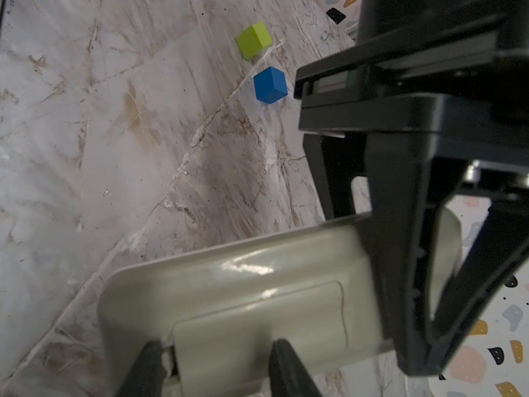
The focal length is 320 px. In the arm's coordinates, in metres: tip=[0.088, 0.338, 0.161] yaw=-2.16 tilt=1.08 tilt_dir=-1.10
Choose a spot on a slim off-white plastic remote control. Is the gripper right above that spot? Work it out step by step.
Slim off-white plastic remote control: pixel (238, 283)
Spot straight below the gripper: (212, 357)
Error right in the image: about 0.004 m
Error up in the image: about 0.019 m
Image right, in the arm's axes = (cos(yaw), sin(yaw)) = (cos(-2.16), sin(-2.16)) = (-0.556, -0.831)
Image up, in the arm's axes = (-sin(yaw), cos(yaw)) = (0.831, -0.556)
Move = error right * image right + error up * image up = 0.004 * (-0.556, -0.831) + 0.019 * (0.831, -0.556) = (0.014, -0.014) m
New position = tip + move = (0.088, 0.338) + (0.014, -0.014) = (0.102, 0.324) m
Distance to move = sqrt(0.014^2 + (-0.014)^2) = 0.01980 m
Lined up (within 0.02 m)? 0.01980 < 0.02, so yes
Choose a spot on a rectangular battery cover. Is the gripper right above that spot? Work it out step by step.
Rectangular battery cover: pixel (257, 321)
Spot straight below the gripper: (212, 357)
Error right in the image: about 0.011 m
Error up in the image: about 0.009 m
Image right, in the arm's axes = (cos(yaw), sin(yaw)) = (cos(-2.16), sin(-2.16)) = (-0.556, -0.831)
Image up, in the arm's axes = (-sin(yaw), cos(yaw)) = (0.831, -0.556)
Move = error right * image right + error up * image up = 0.011 * (-0.556, -0.831) + 0.009 * (0.831, -0.556) = (0.001, -0.014) m
New position = tip + move = (0.088, 0.338) + (0.001, -0.014) = (0.089, 0.324) m
Distance to move = sqrt(0.001^2 + (-0.014)^2) = 0.014 m
Lined up (within 0.02 m)? 0.014 < 0.02, so yes
